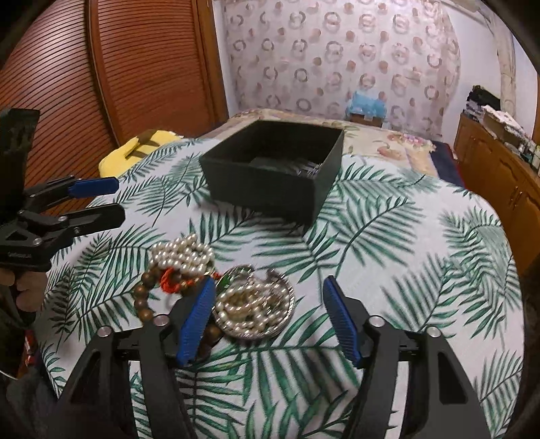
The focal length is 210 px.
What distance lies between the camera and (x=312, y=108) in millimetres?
1813

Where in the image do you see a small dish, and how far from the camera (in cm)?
[257, 307], 13.5 cm

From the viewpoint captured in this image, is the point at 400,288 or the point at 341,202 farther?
the point at 341,202

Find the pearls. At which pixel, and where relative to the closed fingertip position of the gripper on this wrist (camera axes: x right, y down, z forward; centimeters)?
(182,253), offset (-7.5, -1.4, 3.8)

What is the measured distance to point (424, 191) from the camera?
218 mm

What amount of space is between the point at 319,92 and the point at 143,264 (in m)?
2.09

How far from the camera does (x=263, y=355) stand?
4.79 inches

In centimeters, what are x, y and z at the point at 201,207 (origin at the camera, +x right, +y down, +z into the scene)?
(-7.9, -2.4, 23.7)

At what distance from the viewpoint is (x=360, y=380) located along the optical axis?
0.10 m

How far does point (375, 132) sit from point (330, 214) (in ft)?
3.82

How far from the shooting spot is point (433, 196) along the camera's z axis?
0.21 metres

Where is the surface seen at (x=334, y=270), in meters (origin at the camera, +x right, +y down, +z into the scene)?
(0.054, 0.035, 0.162)

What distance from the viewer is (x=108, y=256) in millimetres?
197

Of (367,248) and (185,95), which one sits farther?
(185,95)

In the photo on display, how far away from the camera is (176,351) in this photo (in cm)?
6.2

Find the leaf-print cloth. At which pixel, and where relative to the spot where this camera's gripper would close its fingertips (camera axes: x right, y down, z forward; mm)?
(405, 270), offset (118, 1, 22)

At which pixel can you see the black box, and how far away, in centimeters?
[273, 169], 16.9 centimeters

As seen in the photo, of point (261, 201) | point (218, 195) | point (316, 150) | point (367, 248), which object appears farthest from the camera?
point (316, 150)

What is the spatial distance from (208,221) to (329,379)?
0.19 metres

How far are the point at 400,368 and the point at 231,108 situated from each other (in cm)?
255.3

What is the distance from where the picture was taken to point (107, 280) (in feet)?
0.57
